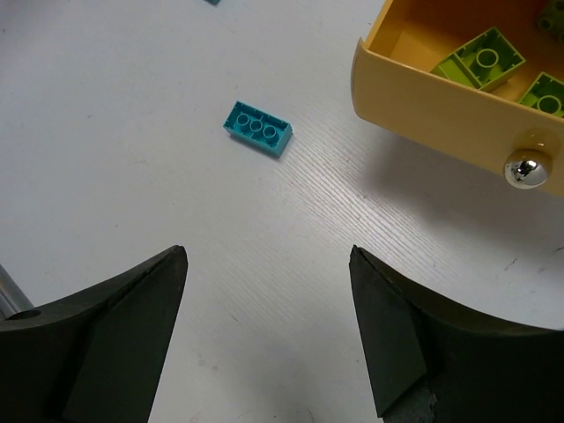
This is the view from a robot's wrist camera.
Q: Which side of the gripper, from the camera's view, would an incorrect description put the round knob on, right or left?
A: Left
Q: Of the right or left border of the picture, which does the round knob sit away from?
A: Left
